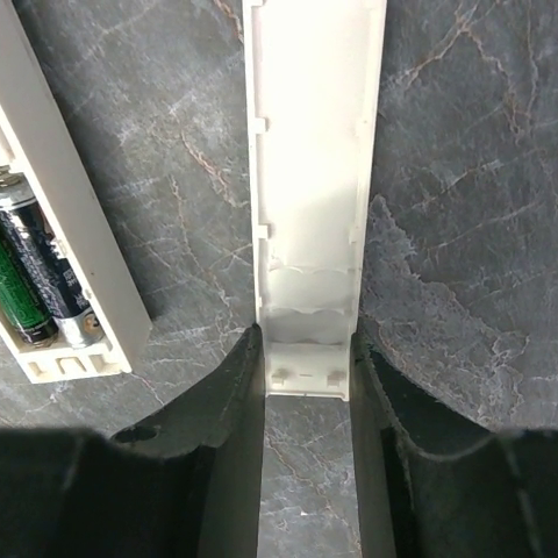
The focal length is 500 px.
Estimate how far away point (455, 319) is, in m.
0.147
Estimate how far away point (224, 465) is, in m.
0.067
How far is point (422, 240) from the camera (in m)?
0.133
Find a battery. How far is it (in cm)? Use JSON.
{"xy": [28, 231], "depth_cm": 10.9}
